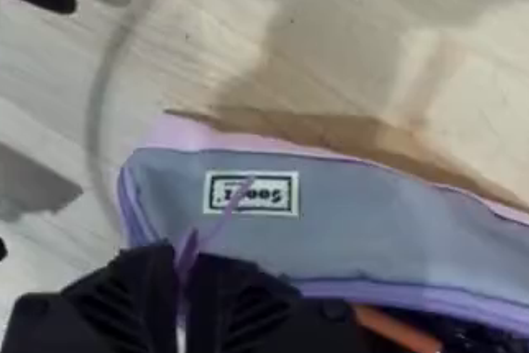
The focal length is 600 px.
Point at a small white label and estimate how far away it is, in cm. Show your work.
Pixel: (273, 196)
Endpoints: (204, 193), (298, 193)
Size in the image = 298 − 204 = 94 px
Physical size ≈ 3.8 cm
Distance = focal length × physical size / size in the image = 600 × 3.8 / 94 = 24.3 cm
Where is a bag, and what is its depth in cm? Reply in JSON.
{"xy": [381, 240], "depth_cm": 23.1}
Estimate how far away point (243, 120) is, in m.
0.296
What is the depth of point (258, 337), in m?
0.138
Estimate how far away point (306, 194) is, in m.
0.246
